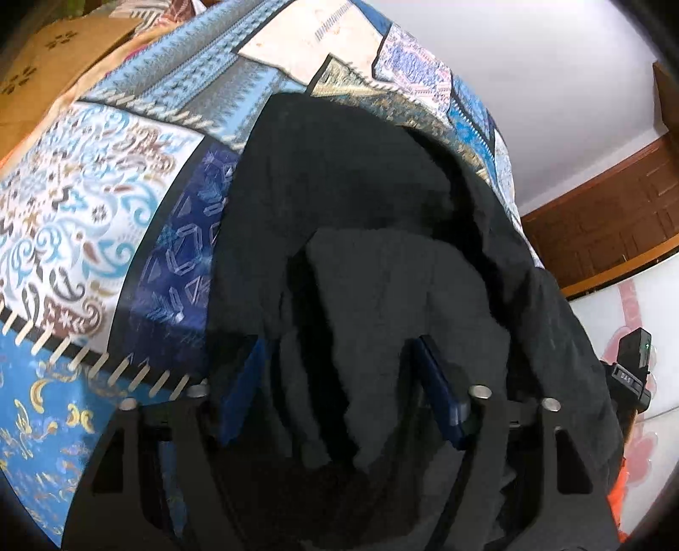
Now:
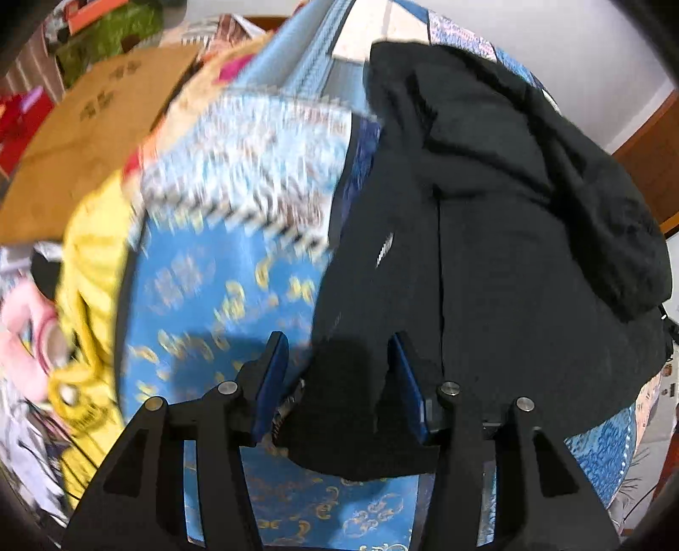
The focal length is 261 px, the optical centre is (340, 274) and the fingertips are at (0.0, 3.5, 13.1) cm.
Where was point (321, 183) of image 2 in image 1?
[104, 271]
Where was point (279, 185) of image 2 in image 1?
[47, 282]
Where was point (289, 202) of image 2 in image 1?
[57, 307]
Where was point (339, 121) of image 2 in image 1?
[169, 157]
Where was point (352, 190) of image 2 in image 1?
[156, 271]
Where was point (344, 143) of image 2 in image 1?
[157, 197]
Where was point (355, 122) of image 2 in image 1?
[197, 154]
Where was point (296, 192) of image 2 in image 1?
[66, 290]
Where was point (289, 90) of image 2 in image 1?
[144, 103]
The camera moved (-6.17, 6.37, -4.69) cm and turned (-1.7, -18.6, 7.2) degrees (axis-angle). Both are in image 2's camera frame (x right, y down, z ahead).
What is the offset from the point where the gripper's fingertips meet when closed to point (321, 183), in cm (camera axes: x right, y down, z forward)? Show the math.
Same point in image 1: (104, 271)
Lens distortion: too large to triangulate
Depth ~ 15.4 cm
Right of the camera ~ -1.2 cm
Down from the camera ~ -5.6 cm
From the fingertips = (right, down, depth) - fingertips = (-1.2, -5.6, 15.4) - (0.0, 3.5, 13.1) = (-1.2, -9.1, 2.3) cm
Is that point where the fingertips would close? no
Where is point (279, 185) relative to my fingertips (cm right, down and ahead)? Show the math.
Same point in image 1: (47, 282)
Lens distortion: too large to triangulate
Depth ~ 13.7 cm
Right of the camera ~ -3.4 cm
Down from the camera ~ -5.0 cm
From the fingertips = (right, down, depth) - fingertips = (-3.4, -5.0, 13.7) - (0.0, 3.5, 13.1) = (-3.4, -8.5, 0.6) cm
Is that point where the fingertips would close? no
